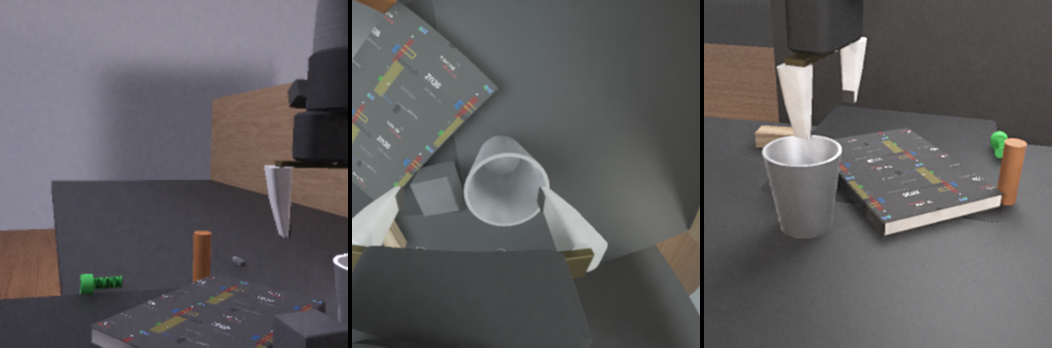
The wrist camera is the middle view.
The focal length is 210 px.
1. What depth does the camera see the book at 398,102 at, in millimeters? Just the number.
187
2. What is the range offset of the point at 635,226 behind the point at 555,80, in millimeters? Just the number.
143
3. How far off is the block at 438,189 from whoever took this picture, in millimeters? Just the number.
212
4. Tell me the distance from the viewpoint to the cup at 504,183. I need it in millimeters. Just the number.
250
